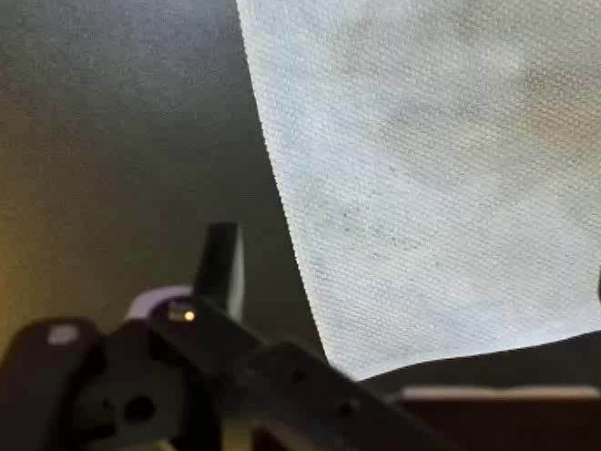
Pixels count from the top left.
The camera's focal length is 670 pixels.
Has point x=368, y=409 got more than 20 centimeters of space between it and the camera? Nope
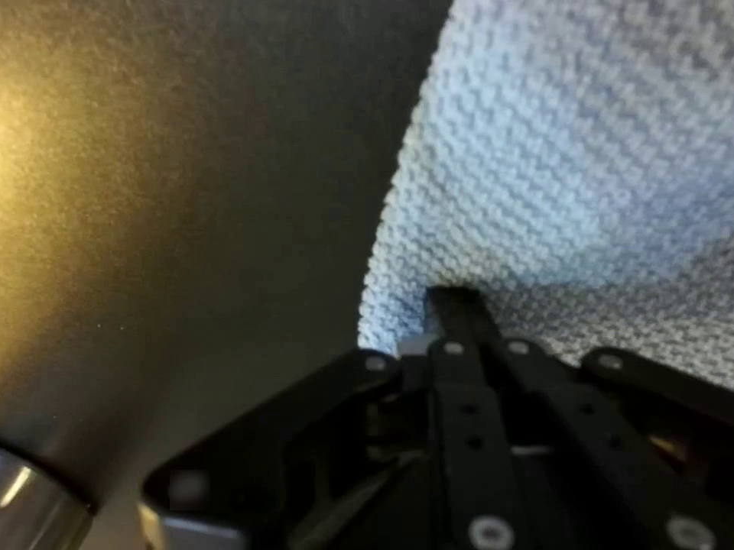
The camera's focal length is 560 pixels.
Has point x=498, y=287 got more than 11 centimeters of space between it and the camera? Yep
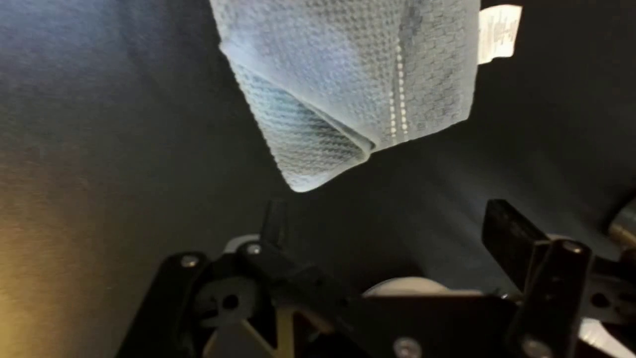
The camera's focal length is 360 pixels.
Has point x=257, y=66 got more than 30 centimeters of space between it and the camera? Nope
